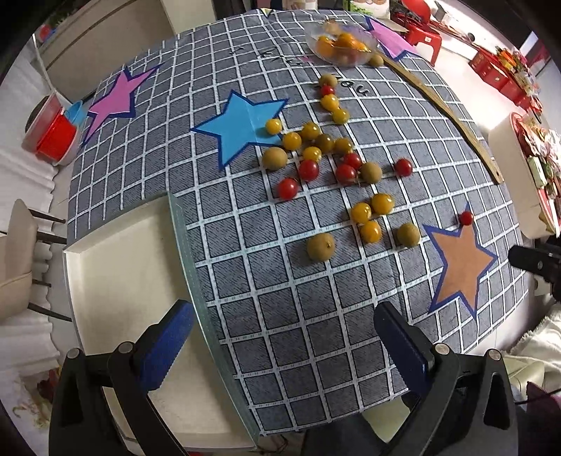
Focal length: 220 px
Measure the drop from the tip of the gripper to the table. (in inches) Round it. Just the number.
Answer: 3
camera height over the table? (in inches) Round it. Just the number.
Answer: 8
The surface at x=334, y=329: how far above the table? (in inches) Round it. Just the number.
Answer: 0
